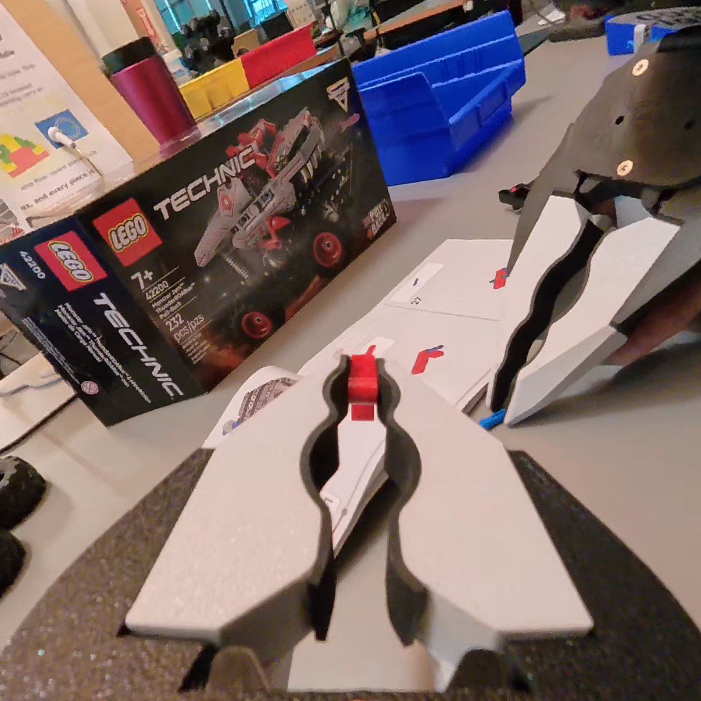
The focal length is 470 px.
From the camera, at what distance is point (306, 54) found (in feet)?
7.07

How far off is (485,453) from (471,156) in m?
0.53

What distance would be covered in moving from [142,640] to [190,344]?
0.29 meters

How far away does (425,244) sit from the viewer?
0.42 metres

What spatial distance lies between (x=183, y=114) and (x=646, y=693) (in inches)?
25.52

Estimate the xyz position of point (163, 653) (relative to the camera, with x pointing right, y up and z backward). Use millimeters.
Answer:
(-24, -40, -57)

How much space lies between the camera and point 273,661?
67 millimetres

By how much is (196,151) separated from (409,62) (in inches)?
18.69

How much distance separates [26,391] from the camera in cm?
48.1

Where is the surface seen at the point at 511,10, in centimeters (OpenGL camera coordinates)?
(105.5, 215.6, -333.8)

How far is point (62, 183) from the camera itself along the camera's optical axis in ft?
1.33

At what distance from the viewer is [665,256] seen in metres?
0.17

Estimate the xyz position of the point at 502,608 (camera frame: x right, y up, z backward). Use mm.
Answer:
(22, -37, -61)

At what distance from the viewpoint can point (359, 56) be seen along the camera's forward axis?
405.0 cm

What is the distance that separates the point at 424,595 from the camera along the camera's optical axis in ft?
0.21

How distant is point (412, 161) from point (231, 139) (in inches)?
10.18

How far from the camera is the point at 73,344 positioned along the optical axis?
0.33 metres
